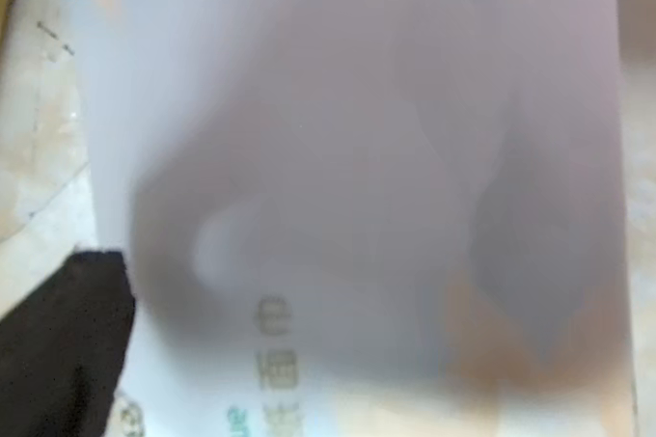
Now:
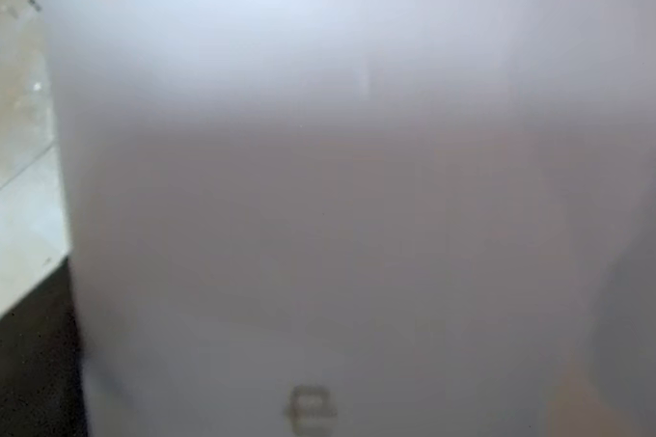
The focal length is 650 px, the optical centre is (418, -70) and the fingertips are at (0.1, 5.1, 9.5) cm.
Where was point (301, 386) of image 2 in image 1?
[265, 296]
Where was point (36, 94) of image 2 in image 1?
[72, 121]
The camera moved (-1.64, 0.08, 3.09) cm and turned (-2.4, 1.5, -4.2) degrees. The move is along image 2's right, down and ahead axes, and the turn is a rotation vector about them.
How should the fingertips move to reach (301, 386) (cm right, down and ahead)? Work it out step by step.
Same point in image 1: (265, 296)
Lens distortion: small
Corrected for the turn = (265, 296) rotated by (2.4, -1.5, 4.2) degrees = (225, 251)
Parallax in y = 251 − 386 = -135 px
Pixels from centre = 251 − (-70) = 321 px
Depth = (focal length × move down − pixels from centre × move ahead) / parallax = (650 × 0.08 − 321 × 3.09) / (-135) = (52 − 991.89) / (-135) = -939.89 / (-135) = 7.0 cm
Right of the camera ≈ -1.3 cm
Down from the camera ≈ 4.6 cm
From the fingertips = (right, down, depth) − fingertips = (-1.3, 4.6, 7.0) − (0.1, 5.1, 9.5) = (-1.4, -0.5, -2.5) cm
If I closed now, would that point be between the fingertips? maybe
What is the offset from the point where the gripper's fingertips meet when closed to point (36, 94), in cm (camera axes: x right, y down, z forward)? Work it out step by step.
Same point in image 1: (72, 121)
Lens distortion: small, but non-square pixels can throw off triangulation
Estimated depth ≈ 12.9 cm
Right of the camera ≈ -7.6 cm
Down from the camera ≈ 3.0 cm
From the fingertips = (right, down, depth) − fingertips = (-7.6, 3.0, 12.9) − (0.1, 5.1, 9.5) = (-7.7, -2.1, 3.4) cm
If I closed now, would that point be between the fingertips? no
